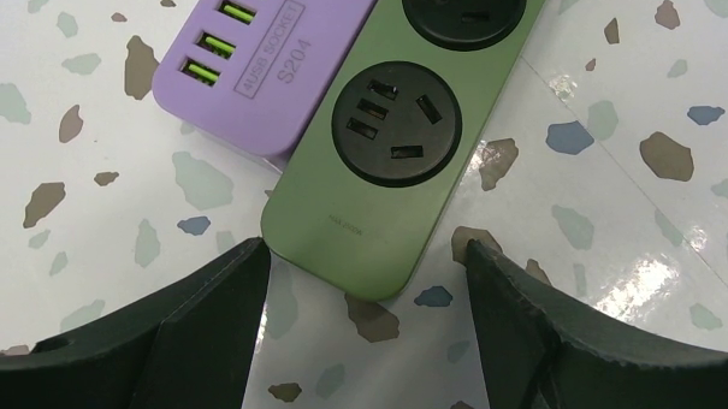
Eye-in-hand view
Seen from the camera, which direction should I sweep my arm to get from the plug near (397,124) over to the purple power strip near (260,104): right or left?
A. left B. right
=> A
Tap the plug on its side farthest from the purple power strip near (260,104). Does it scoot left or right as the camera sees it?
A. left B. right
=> A
